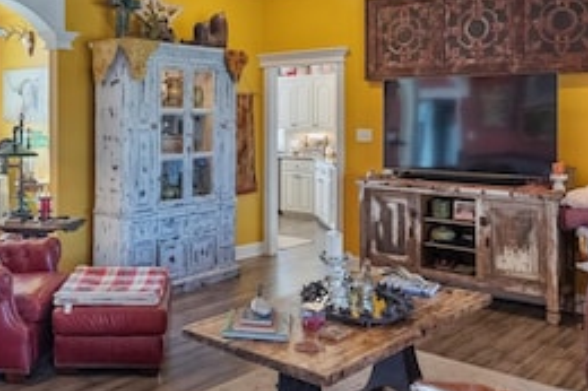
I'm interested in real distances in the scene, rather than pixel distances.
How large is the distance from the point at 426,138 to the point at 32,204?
3.30 metres

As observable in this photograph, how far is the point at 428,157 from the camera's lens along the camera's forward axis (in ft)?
18.9

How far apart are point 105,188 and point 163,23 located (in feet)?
4.84

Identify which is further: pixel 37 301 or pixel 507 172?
pixel 507 172

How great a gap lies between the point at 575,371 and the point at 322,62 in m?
3.36

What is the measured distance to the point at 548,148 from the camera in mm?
5276

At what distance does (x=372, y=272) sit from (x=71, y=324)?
5.35 feet

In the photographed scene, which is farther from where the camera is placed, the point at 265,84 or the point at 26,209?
the point at 265,84

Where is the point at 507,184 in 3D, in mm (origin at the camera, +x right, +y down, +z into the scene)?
(1553, -118, 5425)

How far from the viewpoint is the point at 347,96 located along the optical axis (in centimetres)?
639

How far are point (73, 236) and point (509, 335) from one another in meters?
3.20

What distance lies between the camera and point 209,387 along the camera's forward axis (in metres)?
3.70

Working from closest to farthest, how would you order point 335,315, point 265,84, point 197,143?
point 335,315 → point 197,143 → point 265,84

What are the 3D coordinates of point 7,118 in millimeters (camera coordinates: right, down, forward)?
(-3755, -994, 8359)

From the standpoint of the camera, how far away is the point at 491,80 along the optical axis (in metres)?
5.42

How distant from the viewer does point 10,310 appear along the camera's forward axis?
3.49 meters

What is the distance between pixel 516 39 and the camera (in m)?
5.43

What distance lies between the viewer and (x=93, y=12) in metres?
5.19

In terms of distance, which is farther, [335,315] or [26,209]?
[26,209]

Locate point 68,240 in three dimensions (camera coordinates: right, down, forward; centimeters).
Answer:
(-179, 36, 524)

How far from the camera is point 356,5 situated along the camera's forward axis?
6.22 metres

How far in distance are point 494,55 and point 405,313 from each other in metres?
2.99

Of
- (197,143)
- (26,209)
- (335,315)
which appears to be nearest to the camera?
(335,315)
